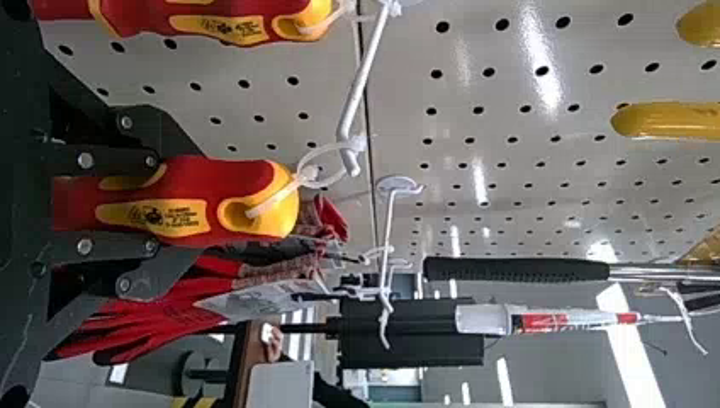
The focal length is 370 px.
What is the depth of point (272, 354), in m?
1.42
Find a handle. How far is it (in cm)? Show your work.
Position in the image: (545, 269)
Endpoints: (423, 269), (608, 272)
Span in the image = √((608 − 423)² + (272 − 269)²) = 185 px
True span ≈ 13.2 cm
Distance = focal length × true span ÷ span in the image = 370 × 13.2 ÷ 185 = 26.4 cm
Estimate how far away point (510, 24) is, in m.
0.18
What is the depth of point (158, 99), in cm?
22.3
